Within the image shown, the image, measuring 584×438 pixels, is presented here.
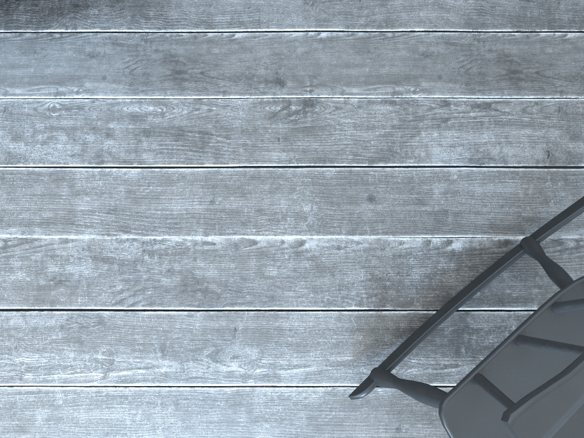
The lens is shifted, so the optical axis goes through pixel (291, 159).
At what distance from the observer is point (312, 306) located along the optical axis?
1.20 metres

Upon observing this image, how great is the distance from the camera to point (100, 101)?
4.12ft

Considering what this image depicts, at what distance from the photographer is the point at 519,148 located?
124 cm

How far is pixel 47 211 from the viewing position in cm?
122

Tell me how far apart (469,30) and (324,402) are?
977 mm

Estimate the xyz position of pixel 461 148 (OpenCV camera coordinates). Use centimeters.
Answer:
(42, -3, 124)

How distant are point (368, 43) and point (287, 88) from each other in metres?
0.24

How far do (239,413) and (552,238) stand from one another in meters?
0.85

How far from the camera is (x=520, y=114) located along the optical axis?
4.11 ft

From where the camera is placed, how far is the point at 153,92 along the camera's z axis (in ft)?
4.13

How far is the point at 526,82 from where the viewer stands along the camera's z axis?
126 centimetres

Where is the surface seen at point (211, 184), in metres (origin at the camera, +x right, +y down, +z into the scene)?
(-0.20, 0.06, 1.23)

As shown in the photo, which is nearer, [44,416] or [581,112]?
[44,416]

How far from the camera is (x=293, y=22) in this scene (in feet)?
4.20

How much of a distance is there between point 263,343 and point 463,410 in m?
0.52

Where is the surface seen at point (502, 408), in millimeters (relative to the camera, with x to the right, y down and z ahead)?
(338, 402, 808)

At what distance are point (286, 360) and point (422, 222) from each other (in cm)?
46

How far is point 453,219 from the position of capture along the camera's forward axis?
4.01 feet

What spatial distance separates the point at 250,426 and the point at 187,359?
0.21m
